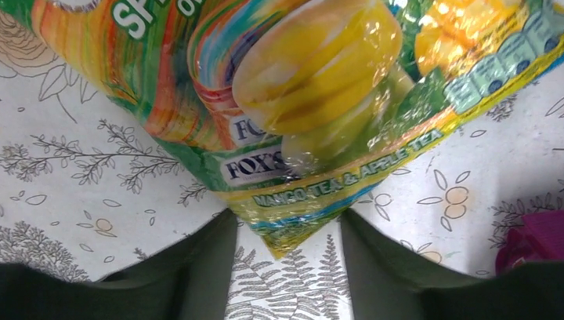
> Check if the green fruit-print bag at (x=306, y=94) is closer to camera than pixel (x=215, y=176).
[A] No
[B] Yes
[B] Yes
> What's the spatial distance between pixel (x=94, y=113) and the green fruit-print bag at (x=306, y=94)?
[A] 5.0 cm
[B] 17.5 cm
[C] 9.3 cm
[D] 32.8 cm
[C] 9.3 cm
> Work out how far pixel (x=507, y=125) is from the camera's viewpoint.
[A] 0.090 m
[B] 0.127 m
[B] 0.127 m
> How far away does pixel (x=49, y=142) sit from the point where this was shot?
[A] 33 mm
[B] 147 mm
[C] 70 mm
[B] 147 mm
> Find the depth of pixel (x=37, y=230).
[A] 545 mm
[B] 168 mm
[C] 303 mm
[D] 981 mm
[B] 168 mm
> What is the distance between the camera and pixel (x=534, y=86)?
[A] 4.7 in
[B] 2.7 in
[A] 4.7 in
